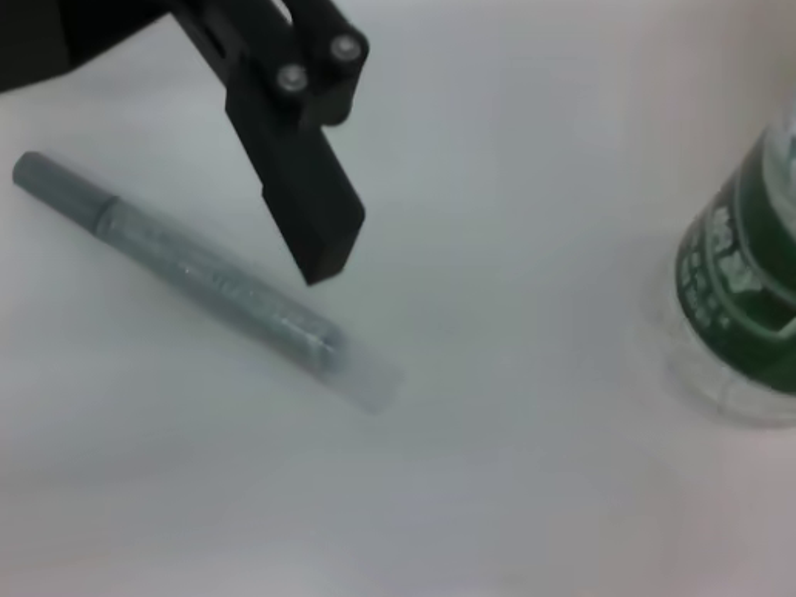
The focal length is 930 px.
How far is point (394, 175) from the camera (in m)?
0.289
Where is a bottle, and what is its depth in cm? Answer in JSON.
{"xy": [742, 295], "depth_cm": 21.3}
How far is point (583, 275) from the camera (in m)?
0.275
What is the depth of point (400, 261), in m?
0.276
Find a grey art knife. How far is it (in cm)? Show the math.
Location: (196, 278)
Edges: (25, 155), (390, 396)
Span in pixels = √((390 − 25)² + (396 − 155)²) = 437 px
Physical span ≈ 13.0 cm
Distance from the camera = focal length × physical span ÷ span in pixels = 930 × 13.0 ÷ 437 = 27.7 cm
